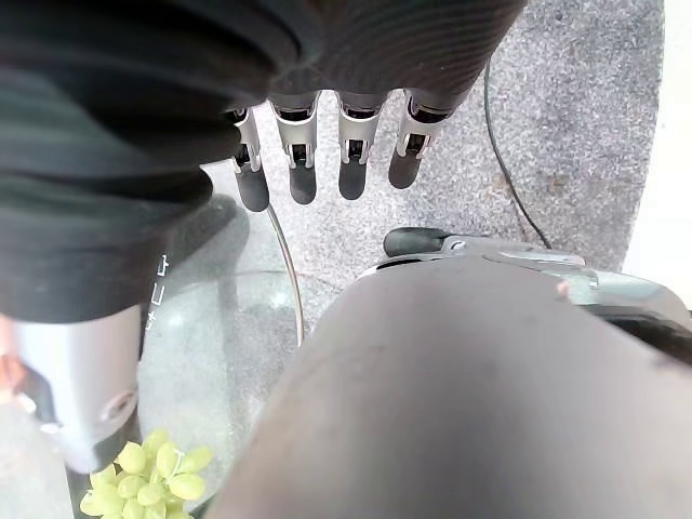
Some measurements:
**Question:** Give me the range from the camera to the point at (498, 368).
**Answer:** Approximately 10.6 cm.

**Question:** Any idea how far the point at (646, 247) is from the point at (216, 420)?
**Answer:** Roughly 88.5 cm in a straight line.

**Question:** Out of the point at (216, 420) and the point at (378, 362), which is closer in?
**Answer:** Pretty sure it's the point at (378, 362).

**Question:** Please report the distance between the lens and the point at (646, 247).
**Answer:** It's about 55.2 cm away.

